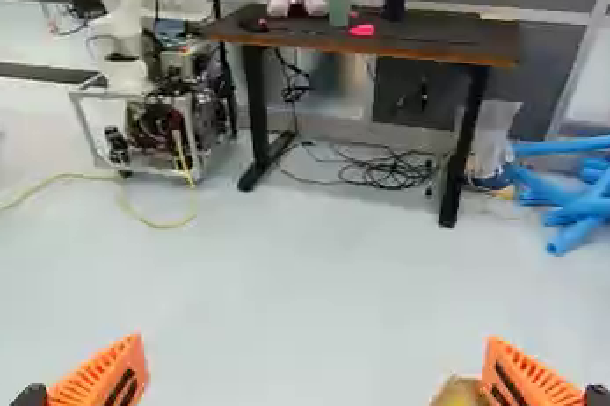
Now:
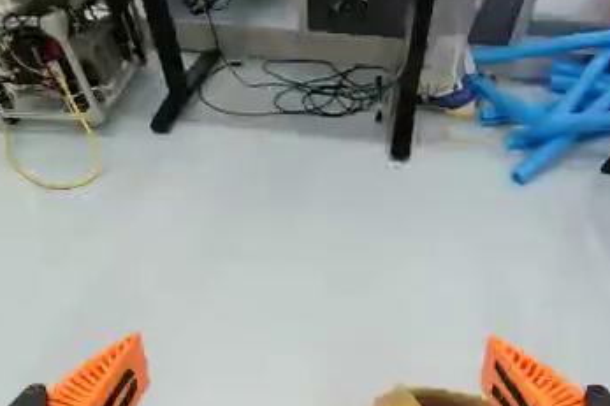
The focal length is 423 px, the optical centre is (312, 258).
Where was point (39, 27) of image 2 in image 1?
[171, 104]
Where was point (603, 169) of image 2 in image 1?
out of view
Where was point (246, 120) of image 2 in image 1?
[316, 187]
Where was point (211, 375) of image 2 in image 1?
[279, 383]
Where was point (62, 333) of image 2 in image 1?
[157, 337]
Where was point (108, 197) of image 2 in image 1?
[199, 237]
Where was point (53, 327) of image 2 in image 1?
[150, 332]
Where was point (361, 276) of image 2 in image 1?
[411, 317]
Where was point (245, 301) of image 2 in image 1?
[309, 327]
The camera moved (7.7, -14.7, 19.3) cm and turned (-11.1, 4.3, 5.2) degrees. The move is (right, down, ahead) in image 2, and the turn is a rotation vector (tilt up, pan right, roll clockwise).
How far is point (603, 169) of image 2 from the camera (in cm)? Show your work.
Same point in image 1: out of view, so can't triangulate
Estimated depth ~ 139.2 cm
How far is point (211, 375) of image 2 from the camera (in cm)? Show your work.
Same point in image 1: (279, 383)
Lens distortion: small
Corrected for the turn = (279, 383) rotated by (11.1, -4.3, -5.2) degrees = (256, 302)
Parallax in y = 302 - 375 = -73 px
Pixels from centre = 302 - 258 = 44 px
Depth = (focal length * move down - pixels from centre * move ahead) / parallax = (423 * (-14.7) - 44 * 19.3) / (-73) = (-6218.1 - 849.2) / (-73) = -7067.3 / (-73) = 96.8 cm
